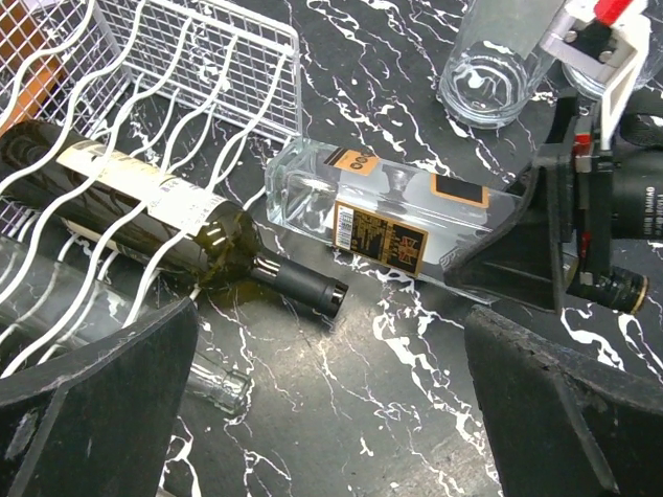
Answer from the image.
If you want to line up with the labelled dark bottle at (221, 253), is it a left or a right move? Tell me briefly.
Hmm, left.
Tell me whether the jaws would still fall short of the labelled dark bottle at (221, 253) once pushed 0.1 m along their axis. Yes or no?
yes
